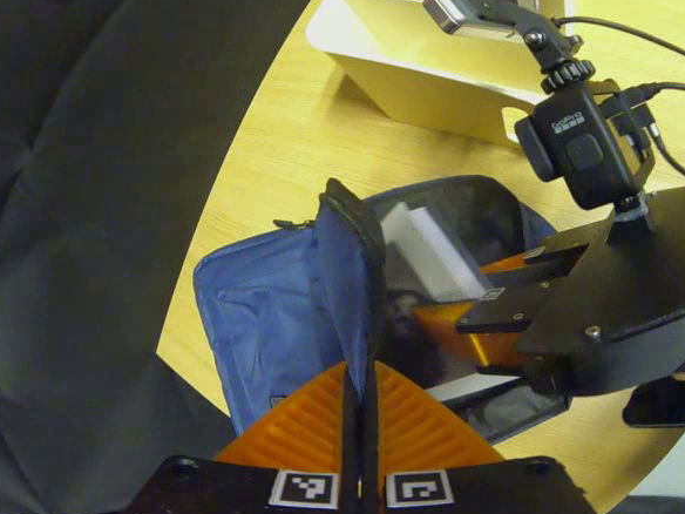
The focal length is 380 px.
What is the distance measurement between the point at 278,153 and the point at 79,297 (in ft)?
1.216

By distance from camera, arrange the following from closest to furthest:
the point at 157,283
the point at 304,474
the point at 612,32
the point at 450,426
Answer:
the point at 304,474 < the point at 450,426 < the point at 612,32 < the point at 157,283

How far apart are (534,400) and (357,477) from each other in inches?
11.97

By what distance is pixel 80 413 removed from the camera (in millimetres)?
421

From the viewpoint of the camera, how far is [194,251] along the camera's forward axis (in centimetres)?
58.4

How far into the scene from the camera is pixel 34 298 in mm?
337

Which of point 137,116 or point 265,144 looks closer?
point 137,116

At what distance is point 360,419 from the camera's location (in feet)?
0.361

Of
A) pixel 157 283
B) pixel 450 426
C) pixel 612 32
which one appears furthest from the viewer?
pixel 157 283

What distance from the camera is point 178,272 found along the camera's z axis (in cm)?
58.5

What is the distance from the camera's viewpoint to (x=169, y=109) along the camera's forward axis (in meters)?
0.420

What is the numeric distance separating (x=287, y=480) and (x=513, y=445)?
1.286 feet

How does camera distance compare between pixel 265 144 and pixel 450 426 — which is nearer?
pixel 450 426

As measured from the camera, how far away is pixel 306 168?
1.660ft

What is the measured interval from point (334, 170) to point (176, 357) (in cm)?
44.3

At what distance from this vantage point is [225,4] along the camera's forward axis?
15.66 inches

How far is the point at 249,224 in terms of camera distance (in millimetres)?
540

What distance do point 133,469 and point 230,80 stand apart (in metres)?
0.743

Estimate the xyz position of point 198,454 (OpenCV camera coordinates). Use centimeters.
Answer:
(-26.4, 42.5, 57.2)

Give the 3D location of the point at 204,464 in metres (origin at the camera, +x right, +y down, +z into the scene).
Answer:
(-0.033, 0.059, 0.075)

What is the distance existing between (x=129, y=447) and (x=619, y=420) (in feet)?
2.316

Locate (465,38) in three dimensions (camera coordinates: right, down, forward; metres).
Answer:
(0.129, -0.255, 0.312)

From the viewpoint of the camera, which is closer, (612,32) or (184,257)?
(612,32)
